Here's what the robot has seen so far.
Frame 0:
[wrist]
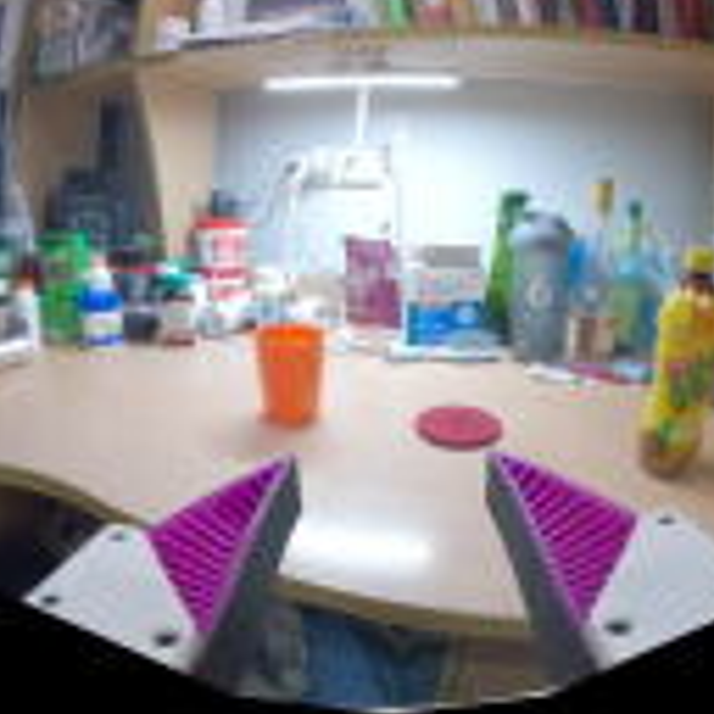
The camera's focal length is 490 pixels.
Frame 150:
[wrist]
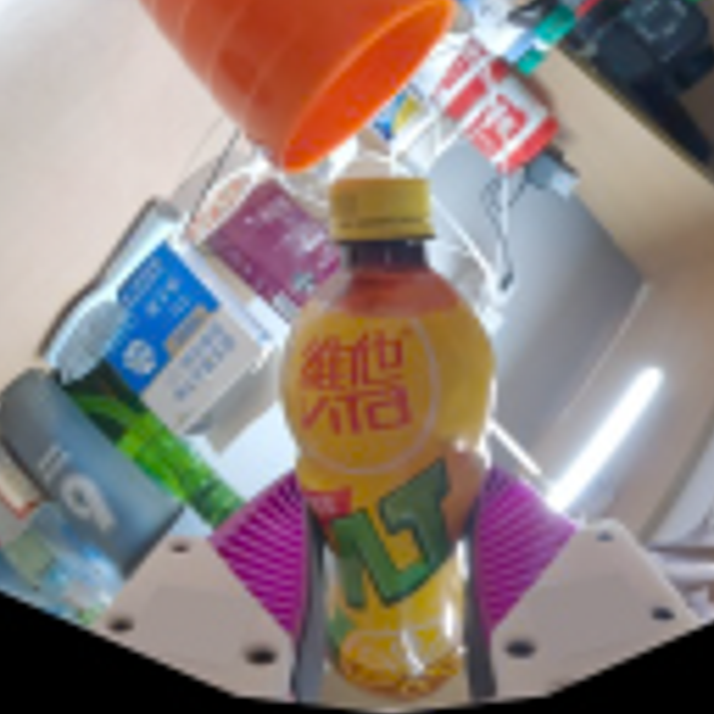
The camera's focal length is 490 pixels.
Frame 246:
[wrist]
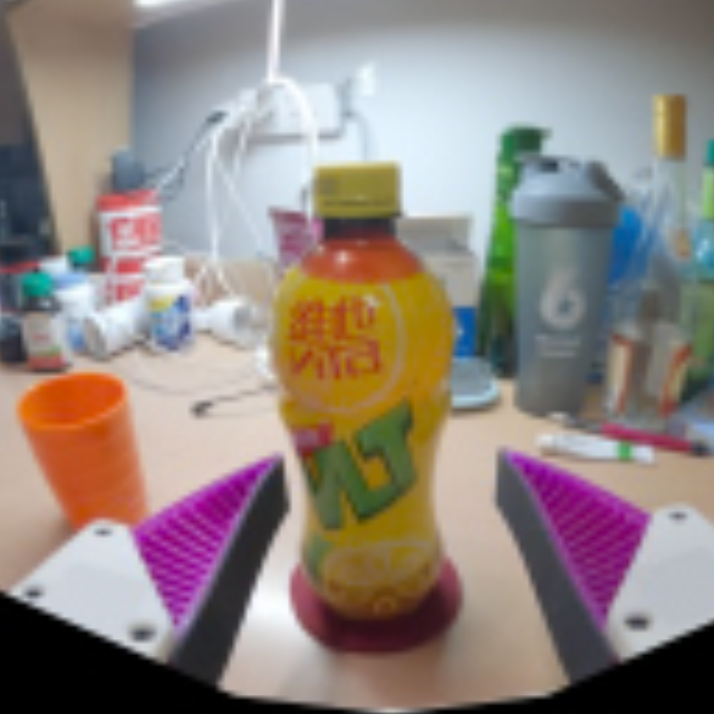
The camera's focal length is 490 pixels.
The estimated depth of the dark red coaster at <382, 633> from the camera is 213 millimeters.
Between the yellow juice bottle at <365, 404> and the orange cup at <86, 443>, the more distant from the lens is the orange cup.
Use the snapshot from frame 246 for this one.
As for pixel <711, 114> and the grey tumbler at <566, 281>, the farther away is pixel <711, 114>.
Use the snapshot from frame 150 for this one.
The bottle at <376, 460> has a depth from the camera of 107 millimeters.
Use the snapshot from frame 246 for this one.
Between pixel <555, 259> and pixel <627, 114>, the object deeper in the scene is pixel <627, 114>.
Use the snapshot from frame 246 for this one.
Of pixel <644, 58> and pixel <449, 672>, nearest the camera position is pixel <449, 672>.
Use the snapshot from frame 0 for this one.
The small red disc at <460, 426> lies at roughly 504 millimeters from the camera.
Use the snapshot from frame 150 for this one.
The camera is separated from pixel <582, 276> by 756 millimeters.
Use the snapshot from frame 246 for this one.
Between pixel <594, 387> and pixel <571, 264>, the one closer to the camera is pixel <571, 264>.
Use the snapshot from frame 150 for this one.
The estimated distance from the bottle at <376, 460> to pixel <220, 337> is 310 millimeters.
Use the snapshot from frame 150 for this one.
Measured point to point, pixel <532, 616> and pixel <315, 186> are 475 millimeters apart.
